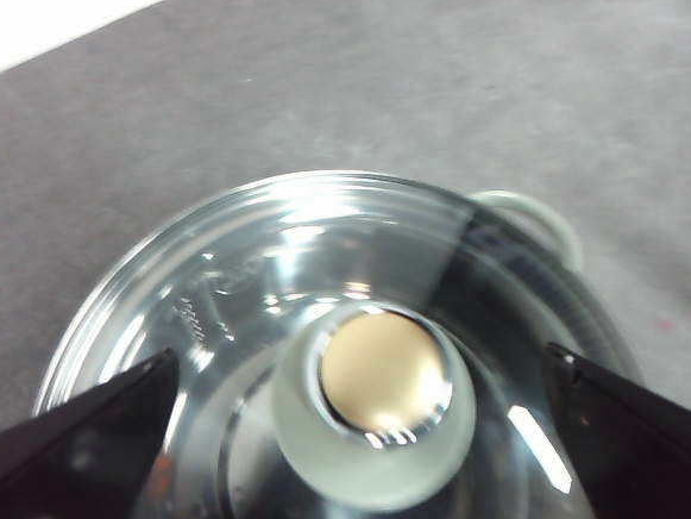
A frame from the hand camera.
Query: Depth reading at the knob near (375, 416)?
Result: approx. 16.5 centimetres
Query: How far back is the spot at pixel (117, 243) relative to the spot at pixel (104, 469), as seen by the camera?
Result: approx. 30.4 centimetres
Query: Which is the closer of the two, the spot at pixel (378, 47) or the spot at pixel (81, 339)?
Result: the spot at pixel (81, 339)
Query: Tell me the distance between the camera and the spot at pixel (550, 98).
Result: approx. 51.2 centimetres
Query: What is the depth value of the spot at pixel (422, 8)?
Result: approx. 56.7 centimetres
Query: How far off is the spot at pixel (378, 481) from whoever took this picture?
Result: approx. 17.4 centimetres
